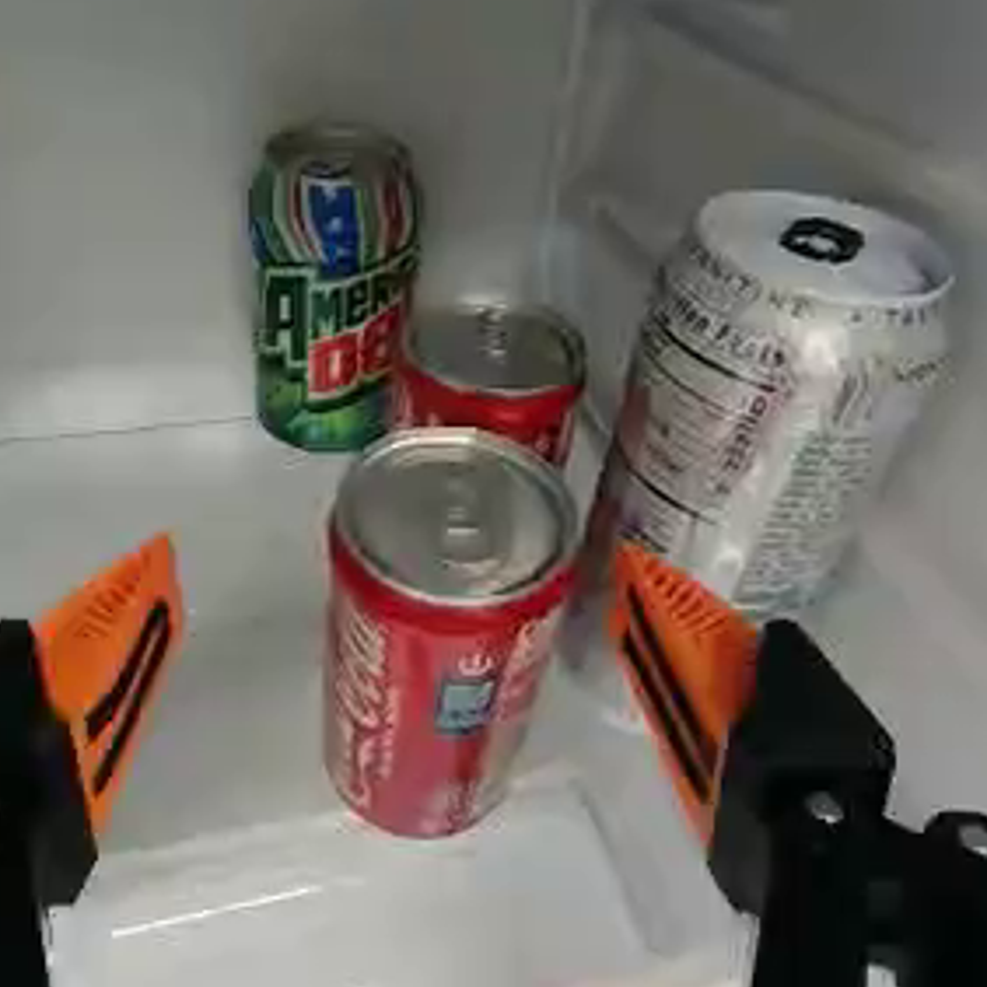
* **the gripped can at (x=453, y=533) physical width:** 0.05 metres.
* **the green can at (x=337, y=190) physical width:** 0.06 metres.
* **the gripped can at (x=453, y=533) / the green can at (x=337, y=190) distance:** 0.15 metres.
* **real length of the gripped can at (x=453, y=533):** 0.11 metres.
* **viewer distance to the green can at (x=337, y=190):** 0.29 metres.
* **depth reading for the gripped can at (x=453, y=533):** 0.18 metres.
